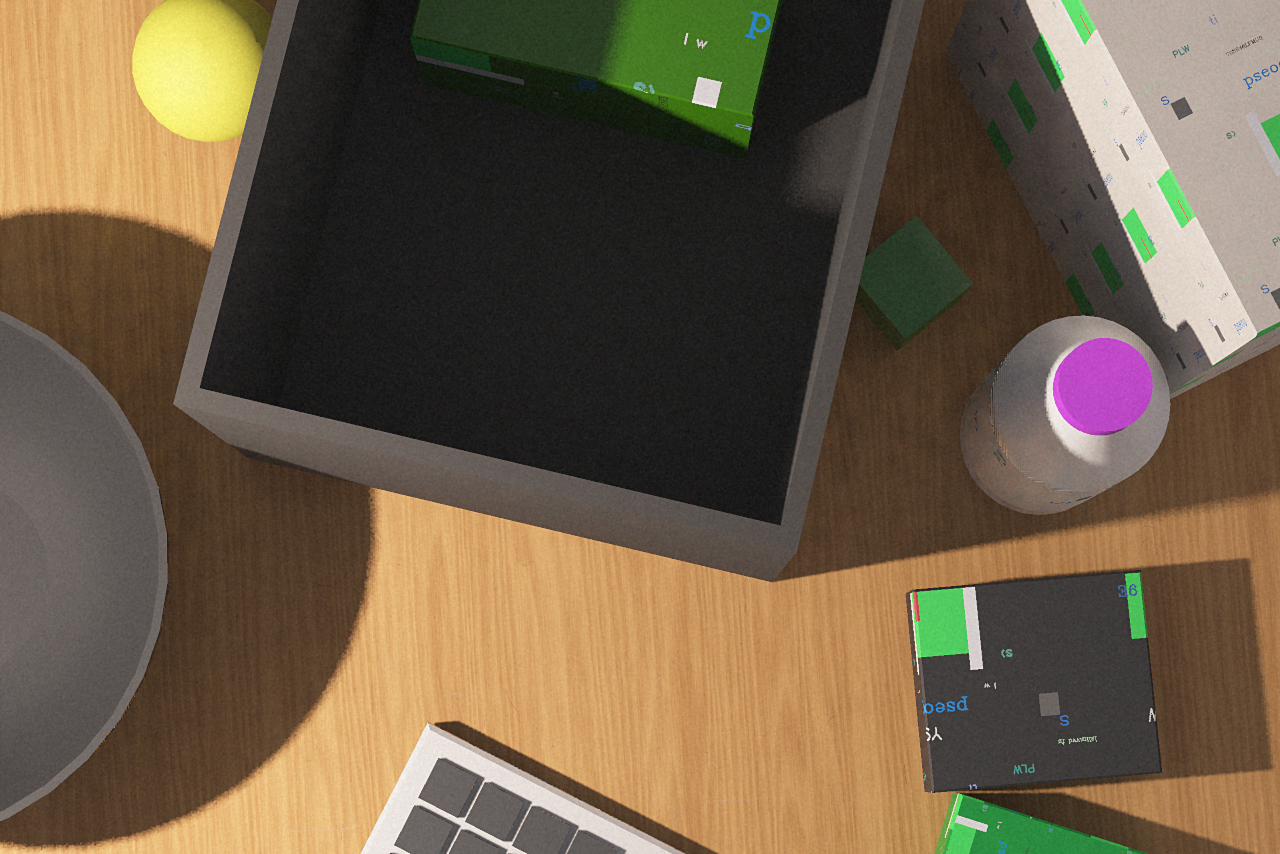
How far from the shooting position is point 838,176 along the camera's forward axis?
42.03 inches

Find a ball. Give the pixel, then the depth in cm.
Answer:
(201, 65), 101.8 cm

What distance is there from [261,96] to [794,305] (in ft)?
0.810

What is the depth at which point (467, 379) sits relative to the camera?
3.475ft

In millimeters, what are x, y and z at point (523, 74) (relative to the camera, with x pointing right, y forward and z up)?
(-41, 1014, 125)

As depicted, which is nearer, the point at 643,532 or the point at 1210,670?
the point at 643,532

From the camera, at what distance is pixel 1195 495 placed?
1057mm

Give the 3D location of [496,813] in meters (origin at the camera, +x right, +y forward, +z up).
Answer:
(-0.052, 1.028, -0.139)

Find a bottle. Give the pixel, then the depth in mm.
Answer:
(1065,415), 912 mm

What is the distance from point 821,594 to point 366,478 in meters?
0.174

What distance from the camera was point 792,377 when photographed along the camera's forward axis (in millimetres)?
1059

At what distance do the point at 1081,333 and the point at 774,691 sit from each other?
0.194m

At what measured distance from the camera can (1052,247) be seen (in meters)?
1.058

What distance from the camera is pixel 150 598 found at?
3.302 feet

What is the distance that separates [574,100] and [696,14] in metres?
0.064

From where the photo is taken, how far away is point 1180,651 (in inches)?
41.37

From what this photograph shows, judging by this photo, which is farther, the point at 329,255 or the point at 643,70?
the point at 329,255

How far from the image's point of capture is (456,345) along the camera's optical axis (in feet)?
3.480
